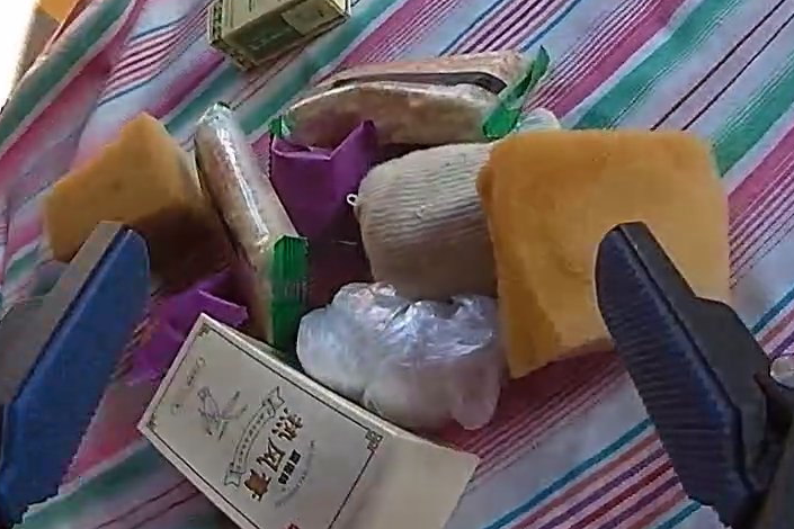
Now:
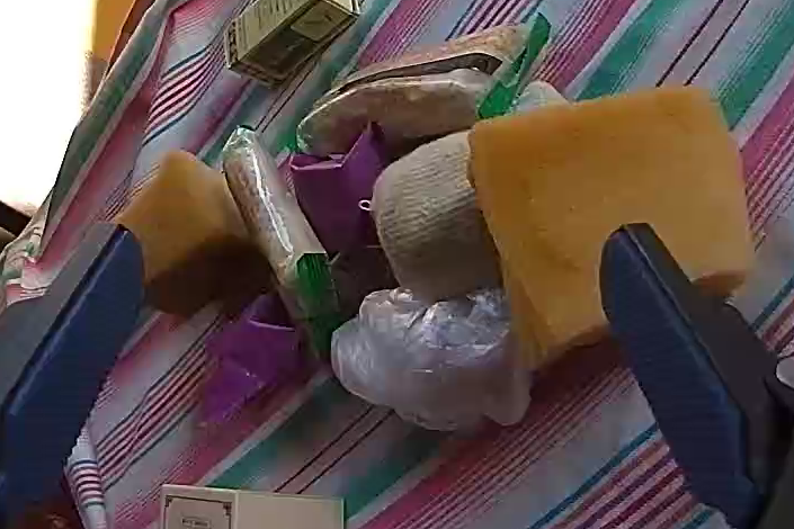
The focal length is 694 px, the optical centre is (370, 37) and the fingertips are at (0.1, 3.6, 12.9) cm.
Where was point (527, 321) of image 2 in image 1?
[524, 328]
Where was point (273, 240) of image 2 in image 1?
[246, 219]
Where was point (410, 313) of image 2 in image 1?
[391, 308]
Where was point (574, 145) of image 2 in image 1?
[592, 170]
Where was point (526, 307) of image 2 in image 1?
[529, 315]
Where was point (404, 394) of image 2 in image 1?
[377, 385]
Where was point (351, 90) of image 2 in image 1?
[347, 87]
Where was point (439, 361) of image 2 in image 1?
[419, 357]
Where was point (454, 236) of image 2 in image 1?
[447, 241]
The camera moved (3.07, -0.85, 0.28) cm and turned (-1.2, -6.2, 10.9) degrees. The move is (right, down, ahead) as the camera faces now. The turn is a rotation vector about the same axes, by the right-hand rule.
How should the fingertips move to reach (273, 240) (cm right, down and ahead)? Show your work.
Same point in image 1: (246, 219)
Lens distortion: small
With the camera's turn undone = (246, 219) rotated by (1.2, 6.2, -10.9) degrees = (357, 215)
Disparity in x = 357 - 273 = 84 px
Pixels from centre = 357 - 370 = -13 px
Depth = (focal length × move right - pixels from centre × move ahead) / disparity = (694 × 3.07 - (-13) × 0.28) / 84 = (2130.58 - (-3.64)) / 84 = 2134.22 / 84 = 25.4 cm
Right of the camera ≈ -3.7 cm
Down from the camera ≈ 7.7 cm
From the fingertips = (right, down, depth) - fingertips = (-3.7, 7.7, 25.4) - (0.1, 3.6, 12.9) = (-3.8, 4.1, 12.5) cm
Is that point where the fingertips would close? no
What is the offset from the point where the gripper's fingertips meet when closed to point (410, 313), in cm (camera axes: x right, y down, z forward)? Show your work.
Same point in image 1: (391, 308)
Lens distortion: large, but it has little effect on this depth
With the camera's turn undone = (391, 308) rotated by (1.2, 6.2, -10.9) degrees = (516, 279)
Disparity in x = 516 - 410 = 106 px
Pixels from centre = 516 - 370 = 146 px
Depth = (focal length × move right - pixels from centre × move ahead) / disparity = (694 × 3.07 - 146 × 0.28) / 106 = (2130.58 - 40.88) / 106 = 2089.7 / 106 = 19.7 cm
Right of the camera ≈ 1.2 cm
Down from the camera ≈ 8.3 cm
From the fingertips = (right, down, depth) - fingertips = (1.2, 8.3, 19.7) - (0.1, 3.6, 12.9) = (1.1, 4.7, 6.8) cm
Is that point where the fingertips would close? no
